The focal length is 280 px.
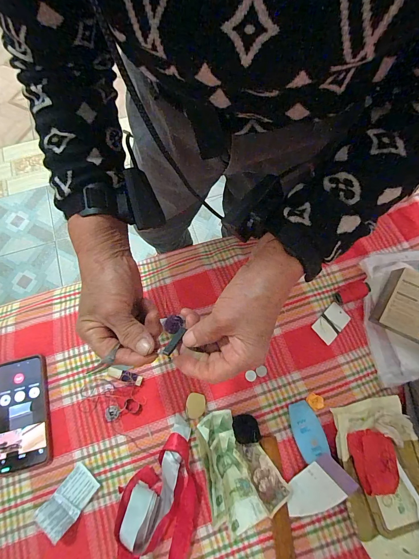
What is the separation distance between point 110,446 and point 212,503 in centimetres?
17.3

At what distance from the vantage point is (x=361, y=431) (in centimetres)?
42.0

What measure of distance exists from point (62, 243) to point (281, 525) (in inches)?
49.09

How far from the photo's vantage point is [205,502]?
15.88 inches

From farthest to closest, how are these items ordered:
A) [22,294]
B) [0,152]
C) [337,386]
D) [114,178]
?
[0,152] → [22,294] → [337,386] → [114,178]

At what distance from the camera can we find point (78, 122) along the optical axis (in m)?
0.288

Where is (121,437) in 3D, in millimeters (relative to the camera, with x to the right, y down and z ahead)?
(-138, 245, 429)

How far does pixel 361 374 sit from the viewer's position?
17.98 inches

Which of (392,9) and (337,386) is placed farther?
(337,386)

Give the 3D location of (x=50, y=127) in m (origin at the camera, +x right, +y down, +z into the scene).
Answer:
(-0.163, -0.155, 0.282)

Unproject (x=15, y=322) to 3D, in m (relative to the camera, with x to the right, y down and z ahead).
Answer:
(-0.353, 0.078, 0.502)

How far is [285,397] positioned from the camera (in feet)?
1.460

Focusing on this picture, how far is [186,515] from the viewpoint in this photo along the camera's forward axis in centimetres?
39.8

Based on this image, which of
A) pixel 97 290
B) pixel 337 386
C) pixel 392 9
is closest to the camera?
pixel 392 9

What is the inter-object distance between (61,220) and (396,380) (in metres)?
1.347

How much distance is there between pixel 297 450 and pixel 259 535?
0.126m

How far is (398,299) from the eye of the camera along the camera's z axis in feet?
1.485

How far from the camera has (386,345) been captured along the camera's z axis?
1.551 ft

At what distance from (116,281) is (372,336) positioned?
1.447ft

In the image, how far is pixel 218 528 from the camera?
0.394m

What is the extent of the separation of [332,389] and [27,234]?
1.334 metres

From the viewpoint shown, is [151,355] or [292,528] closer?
[151,355]
